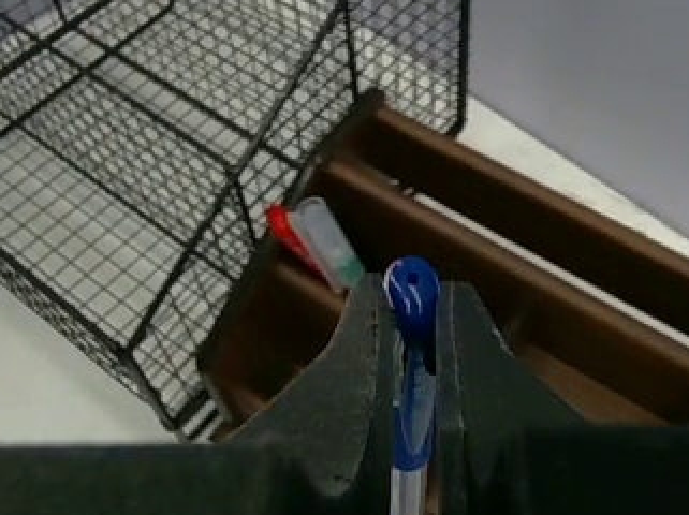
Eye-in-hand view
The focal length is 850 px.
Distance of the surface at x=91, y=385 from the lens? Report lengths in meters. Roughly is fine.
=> 0.45 meters.
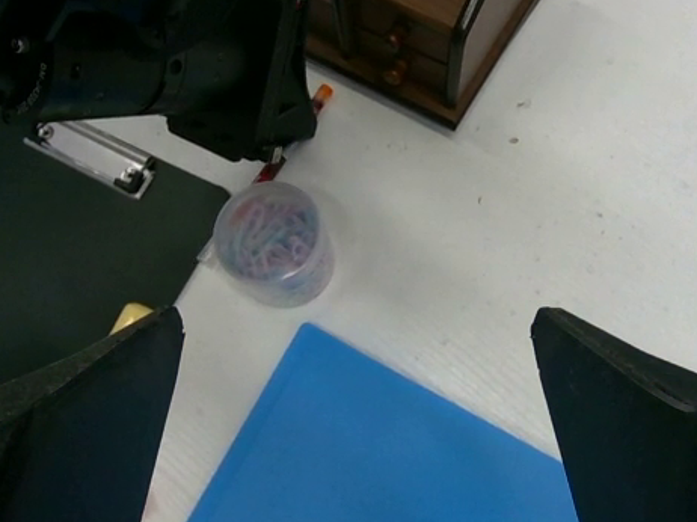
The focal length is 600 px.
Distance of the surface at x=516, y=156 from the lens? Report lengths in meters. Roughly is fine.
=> 0.37 meters.
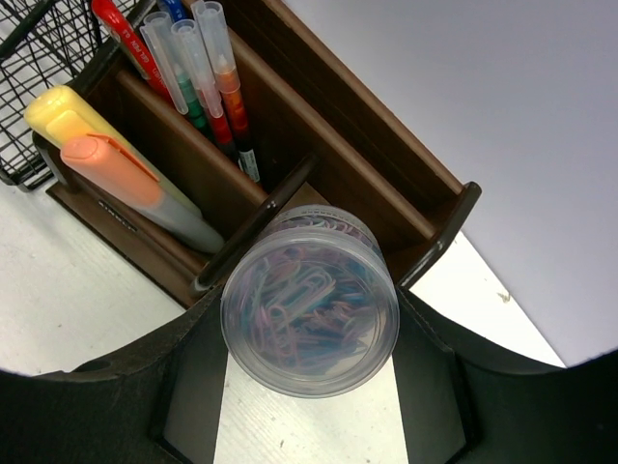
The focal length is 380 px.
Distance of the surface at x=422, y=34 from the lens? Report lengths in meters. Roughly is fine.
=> 0.28 meters.
